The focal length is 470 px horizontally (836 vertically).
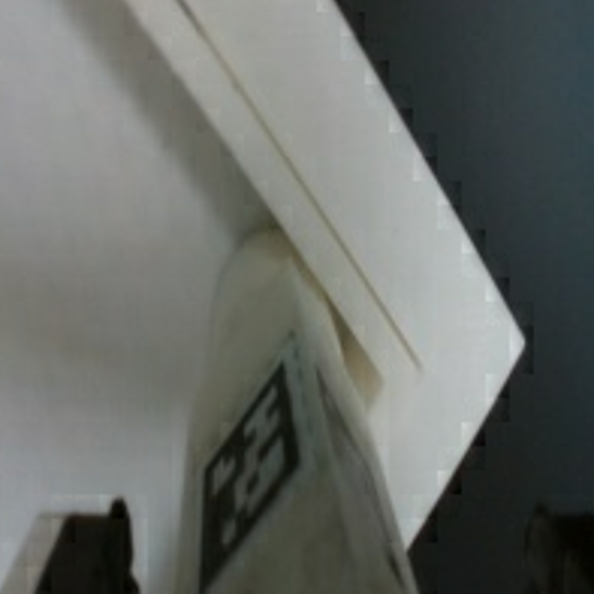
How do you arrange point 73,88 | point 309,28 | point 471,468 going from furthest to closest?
point 471,468 > point 73,88 > point 309,28

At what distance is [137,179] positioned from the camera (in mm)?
126

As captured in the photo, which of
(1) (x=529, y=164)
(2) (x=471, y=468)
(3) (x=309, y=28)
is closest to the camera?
(3) (x=309, y=28)

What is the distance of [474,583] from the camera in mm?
174

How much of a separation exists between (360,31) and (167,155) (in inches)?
2.15

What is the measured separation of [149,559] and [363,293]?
0.09 metres

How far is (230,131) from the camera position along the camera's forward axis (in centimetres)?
10.0

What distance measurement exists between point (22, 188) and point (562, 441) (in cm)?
17.4

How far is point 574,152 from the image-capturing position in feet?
0.47

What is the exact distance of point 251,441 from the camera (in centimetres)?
8.4

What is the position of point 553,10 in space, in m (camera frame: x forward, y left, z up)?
(0.133, -0.072, 0.045)

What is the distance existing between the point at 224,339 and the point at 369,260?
0.04 m

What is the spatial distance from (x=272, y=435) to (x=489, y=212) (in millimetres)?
92

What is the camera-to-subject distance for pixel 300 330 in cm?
9.2

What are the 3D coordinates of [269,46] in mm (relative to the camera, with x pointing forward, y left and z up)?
(98, 6, 29)

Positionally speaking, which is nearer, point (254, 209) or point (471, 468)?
point (254, 209)

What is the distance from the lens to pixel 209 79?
0.321 feet

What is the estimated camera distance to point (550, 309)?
0.15 meters

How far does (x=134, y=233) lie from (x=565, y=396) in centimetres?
14.2

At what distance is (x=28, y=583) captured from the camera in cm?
7.0

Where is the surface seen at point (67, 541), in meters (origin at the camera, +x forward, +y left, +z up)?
(0.075, 0.036, -0.022)

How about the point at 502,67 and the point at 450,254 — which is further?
the point at 502,67
